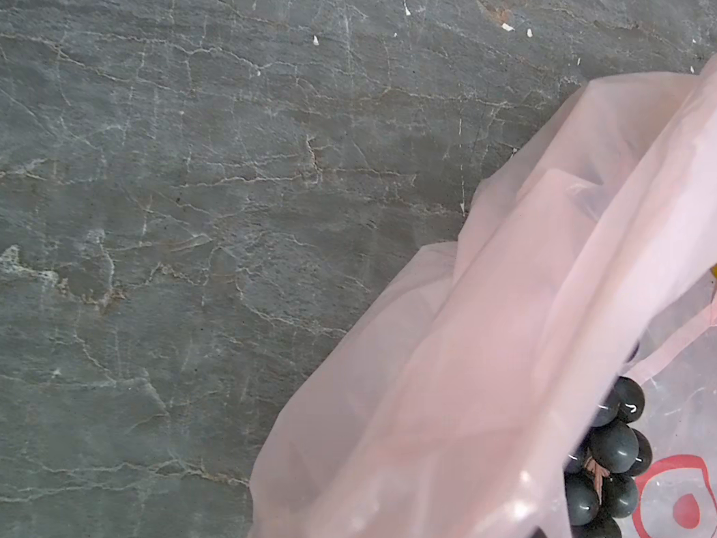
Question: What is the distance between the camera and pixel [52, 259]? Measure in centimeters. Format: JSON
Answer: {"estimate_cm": 18.3}

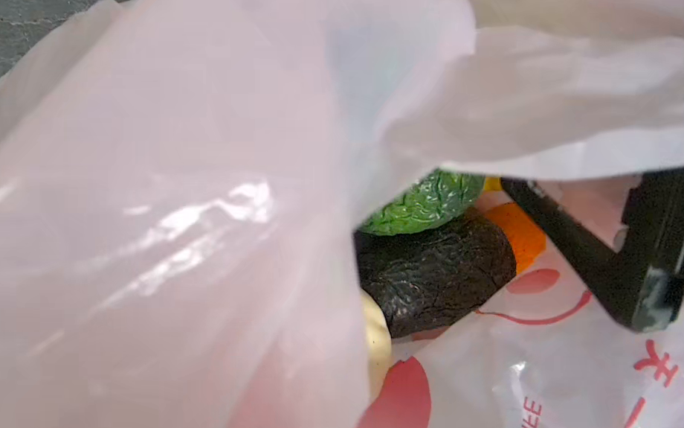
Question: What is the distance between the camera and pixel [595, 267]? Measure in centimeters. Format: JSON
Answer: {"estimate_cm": 20.9}

